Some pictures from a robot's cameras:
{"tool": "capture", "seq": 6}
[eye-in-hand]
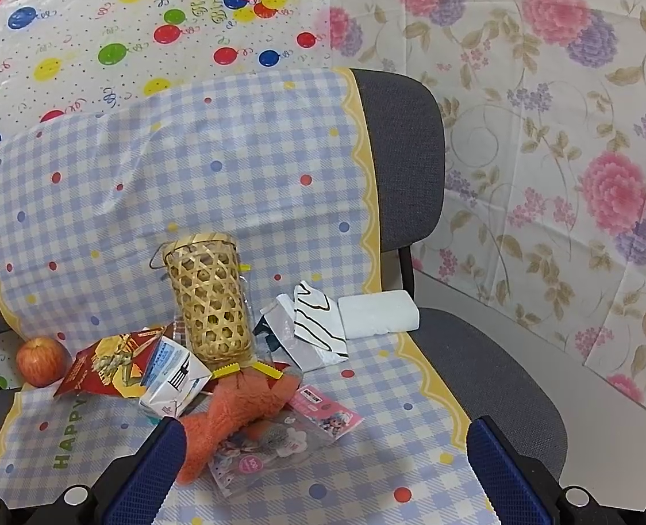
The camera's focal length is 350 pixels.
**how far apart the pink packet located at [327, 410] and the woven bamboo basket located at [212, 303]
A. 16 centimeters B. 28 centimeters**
A

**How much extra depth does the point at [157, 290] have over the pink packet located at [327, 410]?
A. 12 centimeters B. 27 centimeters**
A

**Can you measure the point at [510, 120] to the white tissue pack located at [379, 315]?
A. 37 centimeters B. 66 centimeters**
A

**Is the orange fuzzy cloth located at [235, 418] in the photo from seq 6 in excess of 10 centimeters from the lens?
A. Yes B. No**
A

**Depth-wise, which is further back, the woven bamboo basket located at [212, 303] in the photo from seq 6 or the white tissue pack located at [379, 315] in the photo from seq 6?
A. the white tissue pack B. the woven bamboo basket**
A

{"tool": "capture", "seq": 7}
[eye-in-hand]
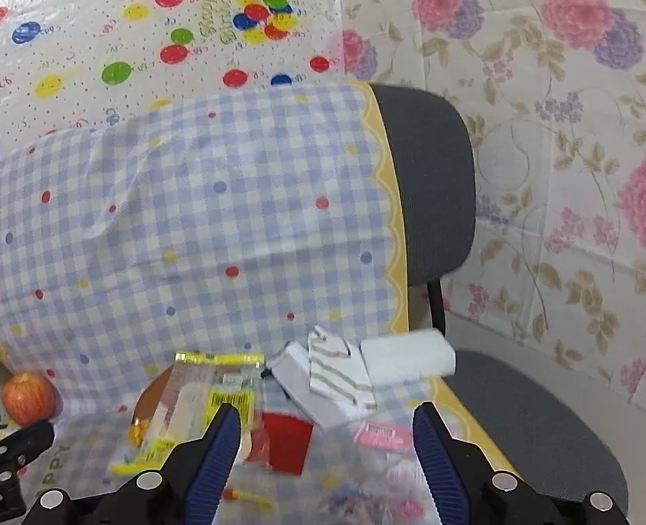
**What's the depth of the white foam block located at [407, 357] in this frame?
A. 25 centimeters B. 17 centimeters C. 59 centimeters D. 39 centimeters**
D

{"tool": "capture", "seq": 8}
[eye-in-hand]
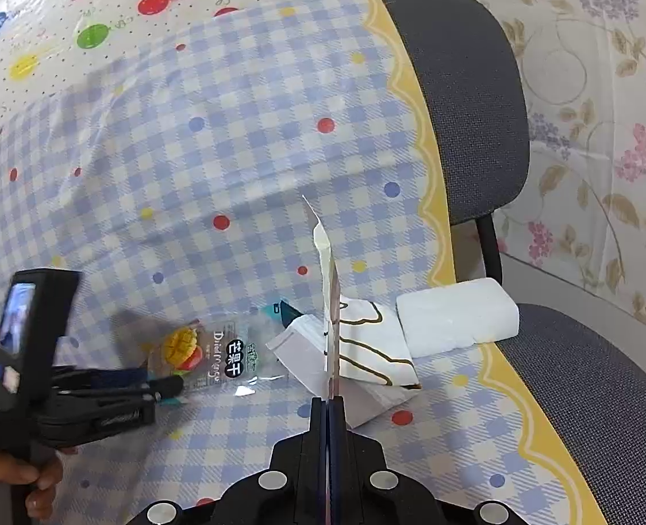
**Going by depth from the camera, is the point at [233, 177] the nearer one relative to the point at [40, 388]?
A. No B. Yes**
A

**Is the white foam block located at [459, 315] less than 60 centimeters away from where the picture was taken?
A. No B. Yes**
B

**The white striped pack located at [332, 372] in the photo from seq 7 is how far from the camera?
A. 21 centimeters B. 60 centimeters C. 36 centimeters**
C

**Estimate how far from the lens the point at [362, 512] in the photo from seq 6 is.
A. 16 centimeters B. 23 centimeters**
B

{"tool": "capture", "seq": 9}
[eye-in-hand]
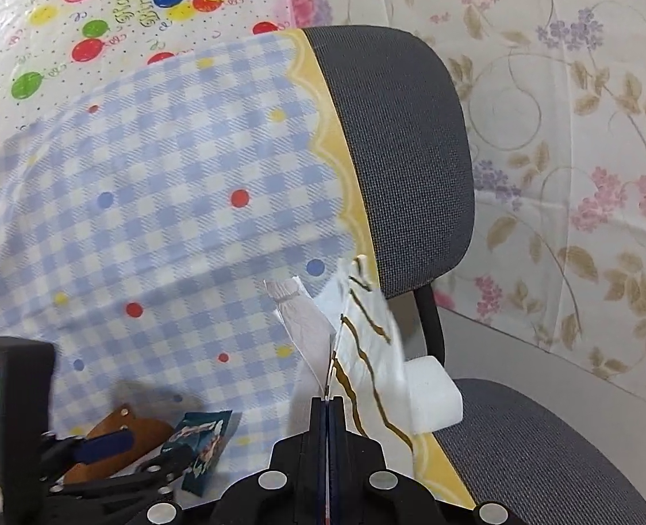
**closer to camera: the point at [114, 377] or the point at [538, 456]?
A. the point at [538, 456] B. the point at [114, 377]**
A

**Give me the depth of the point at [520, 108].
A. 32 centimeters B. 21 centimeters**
A

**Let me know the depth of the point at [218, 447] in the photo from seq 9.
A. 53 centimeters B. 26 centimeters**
B

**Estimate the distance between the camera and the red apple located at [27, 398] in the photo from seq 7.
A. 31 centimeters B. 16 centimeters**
A

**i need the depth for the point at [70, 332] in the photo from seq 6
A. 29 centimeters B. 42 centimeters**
B

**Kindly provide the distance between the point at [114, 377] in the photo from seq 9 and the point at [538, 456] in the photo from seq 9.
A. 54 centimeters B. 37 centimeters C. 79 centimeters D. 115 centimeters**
B

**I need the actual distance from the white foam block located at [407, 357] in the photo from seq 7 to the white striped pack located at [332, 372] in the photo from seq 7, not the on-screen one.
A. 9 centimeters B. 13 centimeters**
A

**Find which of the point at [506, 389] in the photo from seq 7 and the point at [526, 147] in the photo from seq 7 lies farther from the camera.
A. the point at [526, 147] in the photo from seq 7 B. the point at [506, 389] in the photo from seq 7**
A

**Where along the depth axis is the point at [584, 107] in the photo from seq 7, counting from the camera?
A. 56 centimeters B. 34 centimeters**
B

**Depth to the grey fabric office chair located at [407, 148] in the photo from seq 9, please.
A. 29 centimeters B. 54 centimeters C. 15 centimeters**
A

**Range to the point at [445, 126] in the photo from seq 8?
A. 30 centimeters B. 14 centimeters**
A

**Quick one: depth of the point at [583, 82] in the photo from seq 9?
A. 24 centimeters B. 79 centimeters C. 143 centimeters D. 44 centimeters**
A

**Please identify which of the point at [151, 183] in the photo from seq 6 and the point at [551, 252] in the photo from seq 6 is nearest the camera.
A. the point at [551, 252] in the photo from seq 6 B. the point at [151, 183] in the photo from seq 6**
B

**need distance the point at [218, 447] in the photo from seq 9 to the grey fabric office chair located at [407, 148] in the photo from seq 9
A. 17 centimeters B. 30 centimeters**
B

